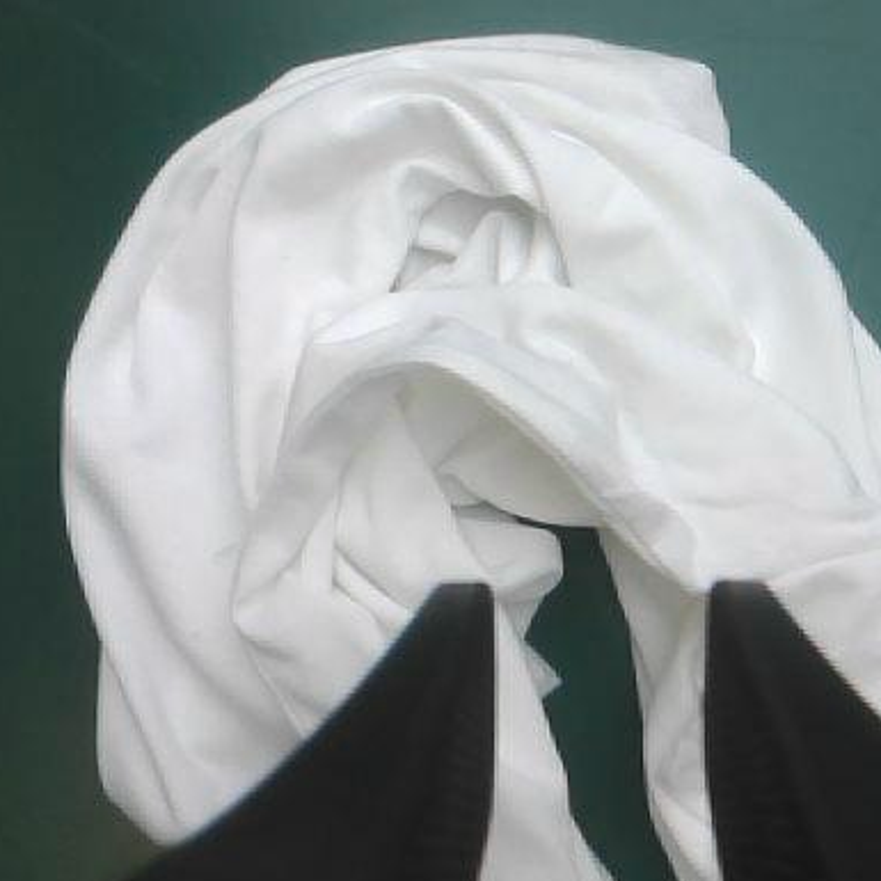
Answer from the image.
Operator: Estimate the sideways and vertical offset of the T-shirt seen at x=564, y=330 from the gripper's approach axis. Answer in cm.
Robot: The in-plane displacement from the gripper axis to the T-shirt seen at x=564, y=330 amounts to 0.8 centimetres to the left and 2.1 centimetres down.
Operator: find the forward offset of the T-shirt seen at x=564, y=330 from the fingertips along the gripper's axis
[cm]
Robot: The forward distance from the fingertips along the approach axis to the T-shirt seen at x=564, y=330 is 17.0 centimetres.
